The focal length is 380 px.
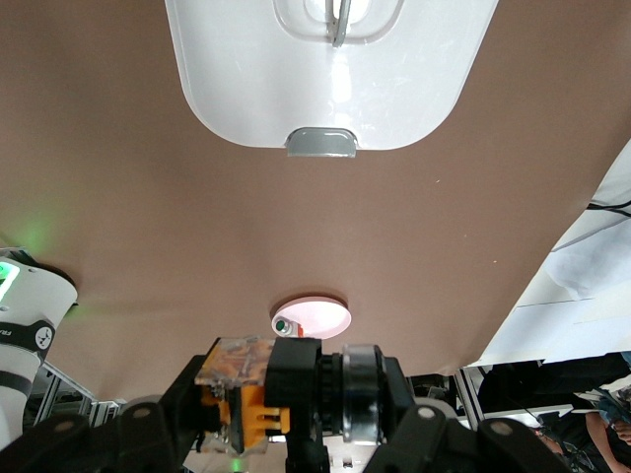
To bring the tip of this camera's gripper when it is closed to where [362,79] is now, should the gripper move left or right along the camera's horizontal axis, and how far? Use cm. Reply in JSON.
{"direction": "right", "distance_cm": 4.6}

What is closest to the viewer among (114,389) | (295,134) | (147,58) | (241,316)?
(295,134)

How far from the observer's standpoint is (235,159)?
533mm

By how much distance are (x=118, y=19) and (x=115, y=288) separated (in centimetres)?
50.5

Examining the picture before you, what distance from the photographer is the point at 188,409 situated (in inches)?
5.03

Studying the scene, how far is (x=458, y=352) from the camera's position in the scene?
1132mm

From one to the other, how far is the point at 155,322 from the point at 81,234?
0.297 meters

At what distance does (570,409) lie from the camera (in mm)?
1943

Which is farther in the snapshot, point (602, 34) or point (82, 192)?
point (82, 192)

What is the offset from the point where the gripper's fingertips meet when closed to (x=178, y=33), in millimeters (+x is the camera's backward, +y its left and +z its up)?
(-104, 89, 209)

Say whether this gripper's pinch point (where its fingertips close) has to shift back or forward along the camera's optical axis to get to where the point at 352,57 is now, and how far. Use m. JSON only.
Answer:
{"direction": "forward", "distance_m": 0.130}

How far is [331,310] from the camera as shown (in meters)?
0.853

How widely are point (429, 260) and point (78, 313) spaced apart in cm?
73.0

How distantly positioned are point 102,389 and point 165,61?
3.370 ft

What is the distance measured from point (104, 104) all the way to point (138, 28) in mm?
109

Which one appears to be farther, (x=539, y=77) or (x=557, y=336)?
(x=557, y=336)

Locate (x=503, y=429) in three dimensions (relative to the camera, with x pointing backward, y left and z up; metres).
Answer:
(-0.101, -0.049, -0.050)

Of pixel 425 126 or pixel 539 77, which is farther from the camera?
pixel 539 77

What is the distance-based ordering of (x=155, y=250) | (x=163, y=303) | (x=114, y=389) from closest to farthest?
1. (x=155, y=250)
2. (x=163, y=303)
3. (x=114, y=389)

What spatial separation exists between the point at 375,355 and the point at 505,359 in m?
1.291

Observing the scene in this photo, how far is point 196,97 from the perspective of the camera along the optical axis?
30.5 cm

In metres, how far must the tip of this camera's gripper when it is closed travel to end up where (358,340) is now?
0.876

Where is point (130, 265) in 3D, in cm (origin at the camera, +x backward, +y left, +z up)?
(-68.6, 33.9, -4.5)

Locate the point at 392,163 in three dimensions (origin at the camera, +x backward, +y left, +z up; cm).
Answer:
(-56.7, -11.0, 11.5)

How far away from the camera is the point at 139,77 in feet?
1.428

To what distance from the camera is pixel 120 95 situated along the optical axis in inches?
17.64

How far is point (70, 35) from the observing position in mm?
396
